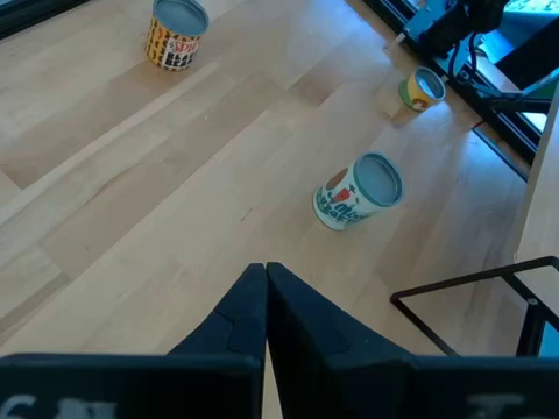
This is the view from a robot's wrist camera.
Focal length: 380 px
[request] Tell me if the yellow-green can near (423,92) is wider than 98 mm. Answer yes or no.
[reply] No.
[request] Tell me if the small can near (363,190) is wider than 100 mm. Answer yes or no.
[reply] No.
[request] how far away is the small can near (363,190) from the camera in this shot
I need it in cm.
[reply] Approximately 39.9 cm.
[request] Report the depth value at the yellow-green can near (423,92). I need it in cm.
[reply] Approximately 59.0 cm.
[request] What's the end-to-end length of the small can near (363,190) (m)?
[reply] Approximately 0.102 m.
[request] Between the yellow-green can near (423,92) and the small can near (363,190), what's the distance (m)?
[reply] Approximately 0.302 m.
